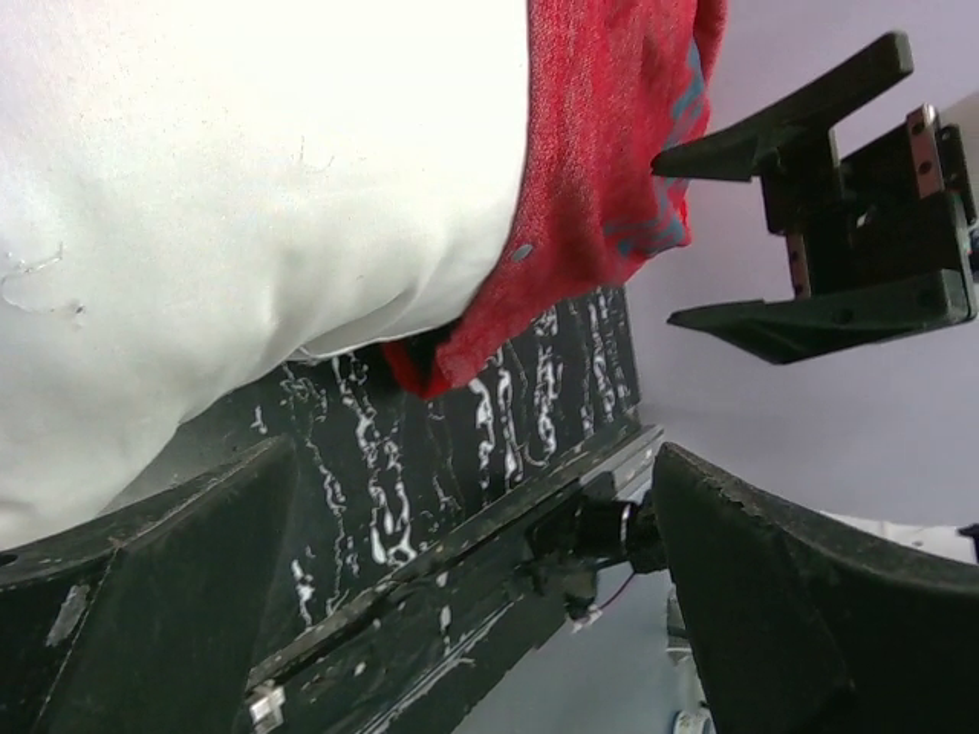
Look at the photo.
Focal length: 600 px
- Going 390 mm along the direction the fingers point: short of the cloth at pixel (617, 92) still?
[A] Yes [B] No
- B
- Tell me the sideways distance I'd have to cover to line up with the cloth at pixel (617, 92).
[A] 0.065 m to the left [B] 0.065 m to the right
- B
